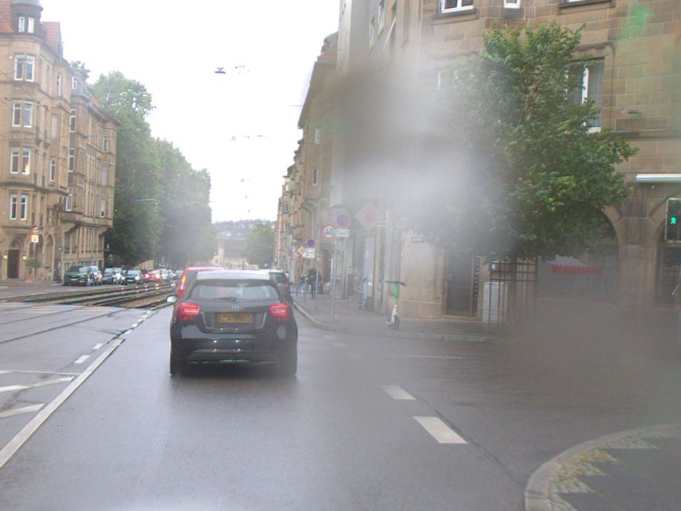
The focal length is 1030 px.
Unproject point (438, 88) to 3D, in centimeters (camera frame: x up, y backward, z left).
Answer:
(390, -2551, -241)

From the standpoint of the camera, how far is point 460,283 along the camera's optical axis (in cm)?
3151

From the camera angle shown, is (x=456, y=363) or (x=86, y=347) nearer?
(x=456, y=363)

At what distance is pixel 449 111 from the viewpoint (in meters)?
23.9

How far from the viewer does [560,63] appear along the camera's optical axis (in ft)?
79.0

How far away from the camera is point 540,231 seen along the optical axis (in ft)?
77.4

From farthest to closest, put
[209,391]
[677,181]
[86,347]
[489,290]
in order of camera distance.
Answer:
[489,290] → [677,181] → [86,347] → [209,391]

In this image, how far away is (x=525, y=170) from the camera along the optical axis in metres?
23.4

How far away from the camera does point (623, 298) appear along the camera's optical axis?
27.4 m

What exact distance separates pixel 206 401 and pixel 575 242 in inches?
553

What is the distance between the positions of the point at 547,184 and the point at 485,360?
22.7 ft

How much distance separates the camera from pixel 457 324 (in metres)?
27.6

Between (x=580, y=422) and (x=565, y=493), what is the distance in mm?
3130

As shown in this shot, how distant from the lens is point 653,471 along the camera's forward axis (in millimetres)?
7346

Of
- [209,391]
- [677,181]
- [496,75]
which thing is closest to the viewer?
[209,391]

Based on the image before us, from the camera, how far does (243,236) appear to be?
539 inches

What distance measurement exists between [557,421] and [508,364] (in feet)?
19.8

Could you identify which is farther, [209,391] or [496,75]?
[496,75]

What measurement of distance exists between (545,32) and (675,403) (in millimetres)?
19850

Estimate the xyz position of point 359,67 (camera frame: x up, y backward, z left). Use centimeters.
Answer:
(836, -4832, -86)

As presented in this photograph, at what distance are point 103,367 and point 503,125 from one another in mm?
12473

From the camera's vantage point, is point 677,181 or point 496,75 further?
point 677,181

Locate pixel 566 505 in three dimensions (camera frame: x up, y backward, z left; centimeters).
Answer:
(-146, -638, -138)
